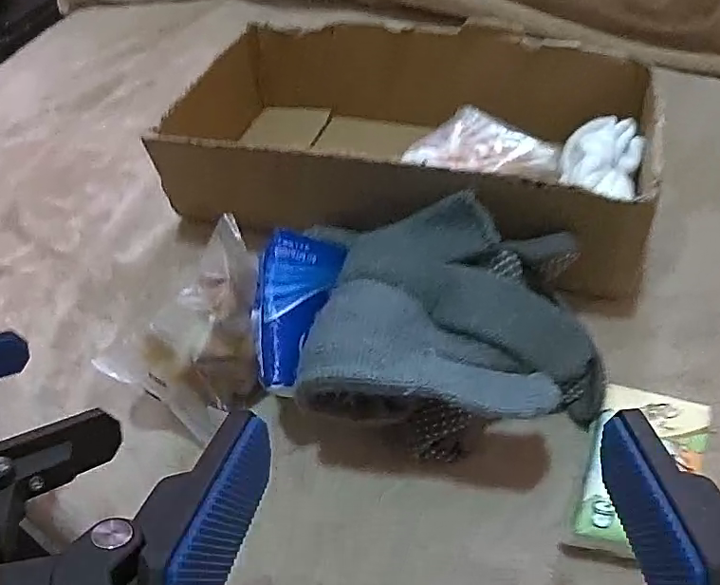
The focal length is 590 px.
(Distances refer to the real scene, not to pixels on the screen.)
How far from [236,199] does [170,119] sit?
0.061 m

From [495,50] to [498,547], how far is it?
258 millimetres

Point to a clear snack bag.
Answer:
[198,334]

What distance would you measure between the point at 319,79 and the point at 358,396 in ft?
0.761

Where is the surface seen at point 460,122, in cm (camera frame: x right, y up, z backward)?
(5.4, 9.2, -30.6)

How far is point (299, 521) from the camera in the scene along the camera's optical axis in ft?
0.753

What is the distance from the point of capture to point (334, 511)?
229 mm

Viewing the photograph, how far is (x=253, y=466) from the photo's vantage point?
0.109m

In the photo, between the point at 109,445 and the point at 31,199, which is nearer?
the point at 109,445

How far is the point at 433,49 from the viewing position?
32.1 centimetres

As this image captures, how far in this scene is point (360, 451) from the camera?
242mm

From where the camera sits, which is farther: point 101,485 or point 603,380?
point 101,485

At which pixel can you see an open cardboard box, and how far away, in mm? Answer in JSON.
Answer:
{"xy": [217, 173], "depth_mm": 288}

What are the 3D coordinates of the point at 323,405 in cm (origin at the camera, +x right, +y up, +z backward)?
(-1.4, -4.2, -21.5)

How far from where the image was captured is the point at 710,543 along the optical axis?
6.9 centimetres

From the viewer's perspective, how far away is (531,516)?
8.36 inches

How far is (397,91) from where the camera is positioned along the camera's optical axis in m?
0.350

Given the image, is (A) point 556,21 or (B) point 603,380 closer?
(B) point 603,380

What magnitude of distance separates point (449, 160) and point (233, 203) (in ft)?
0.378

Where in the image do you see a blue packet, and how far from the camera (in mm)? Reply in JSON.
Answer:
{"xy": [293, 306], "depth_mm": 238}

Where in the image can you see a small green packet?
(673,429)
